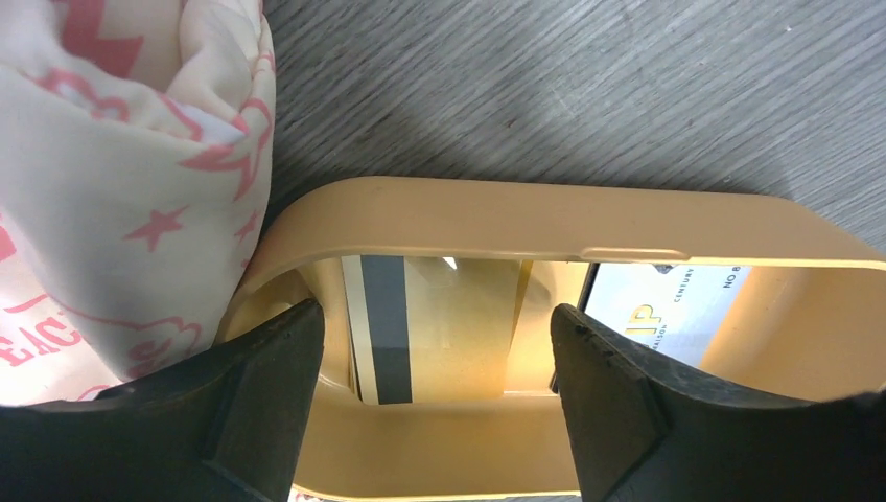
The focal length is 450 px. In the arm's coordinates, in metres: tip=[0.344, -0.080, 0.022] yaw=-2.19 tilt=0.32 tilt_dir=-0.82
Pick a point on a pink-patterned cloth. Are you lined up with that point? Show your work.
Pink-patterned cloth: pixel (139, 211)
Going straight down, the gripper lands at: (435, 307)
Offset right in the picture ≈ -0.039 m
Offset up in the picture ≈ 0.069 m
Picture right, in the arm's axes = (cos(yaw), sin(yaw)) = (cos(-2.19), sin(-2.19)) = (-0.580, -0.814)
Picture up, in the arm's axes = (-sin(yaw), cos(yaw)) = (0.814, -0.580)
Move = offset right × picture right + offset up × picture up = -0.039 × (-0.580, -0.814) + 0.069 × (0.814, -0.580) = (0.079, -0.008) m
Goal = tip + move = (0.344, -0.080) + (0.079, -0.008) = (0.423, -0.088) m
Length of the move = √(0.079² + (-0.008)²) = 0.079 m
Lined up (within 0.02 m)? 0.079 ≥ 0.02, so no
